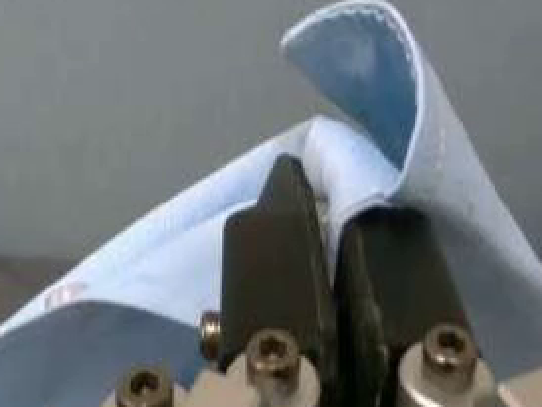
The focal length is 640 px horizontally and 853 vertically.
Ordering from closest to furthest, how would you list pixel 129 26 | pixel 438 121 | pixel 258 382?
pixel 258 382 → pixel 438 121 → pixel 129 26

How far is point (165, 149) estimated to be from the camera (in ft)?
1.938

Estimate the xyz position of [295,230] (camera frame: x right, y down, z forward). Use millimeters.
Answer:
(4, 4, 117)

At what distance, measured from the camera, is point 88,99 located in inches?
22.30

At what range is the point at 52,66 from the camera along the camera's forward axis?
0.552 meters

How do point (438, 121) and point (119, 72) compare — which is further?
point (119, 72)

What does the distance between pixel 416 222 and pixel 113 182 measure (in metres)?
0.511

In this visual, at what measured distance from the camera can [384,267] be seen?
0.109 m

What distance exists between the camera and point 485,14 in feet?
1.878

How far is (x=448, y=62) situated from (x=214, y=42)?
0.696 feet

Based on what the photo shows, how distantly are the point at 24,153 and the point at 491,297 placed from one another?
1.703 ft

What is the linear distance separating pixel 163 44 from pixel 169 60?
12mm

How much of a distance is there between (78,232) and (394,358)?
55.7 cm

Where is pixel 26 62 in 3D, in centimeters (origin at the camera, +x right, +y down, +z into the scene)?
(-21.3, -9.2, 54.9)

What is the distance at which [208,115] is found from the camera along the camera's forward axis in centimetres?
58.2

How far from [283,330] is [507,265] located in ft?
0.208

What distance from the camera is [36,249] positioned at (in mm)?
615

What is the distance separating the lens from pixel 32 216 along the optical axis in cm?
60.3

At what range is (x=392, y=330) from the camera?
0.097m

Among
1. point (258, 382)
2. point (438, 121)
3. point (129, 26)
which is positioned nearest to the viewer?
point (258, 382)

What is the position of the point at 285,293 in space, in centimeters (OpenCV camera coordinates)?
(0.2, 1.1, 10.5)
